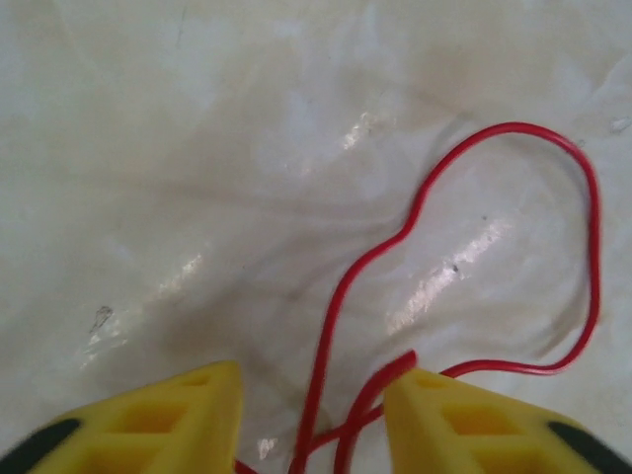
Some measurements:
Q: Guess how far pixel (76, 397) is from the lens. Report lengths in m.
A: about 0.10 m
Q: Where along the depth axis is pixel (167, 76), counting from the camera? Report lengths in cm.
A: about 9 cm
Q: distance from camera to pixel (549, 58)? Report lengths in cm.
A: about 11 cm
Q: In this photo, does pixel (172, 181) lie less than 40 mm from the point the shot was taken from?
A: no
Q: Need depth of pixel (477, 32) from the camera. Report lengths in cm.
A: about 11 cm
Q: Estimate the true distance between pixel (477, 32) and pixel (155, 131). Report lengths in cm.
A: about 9 cm
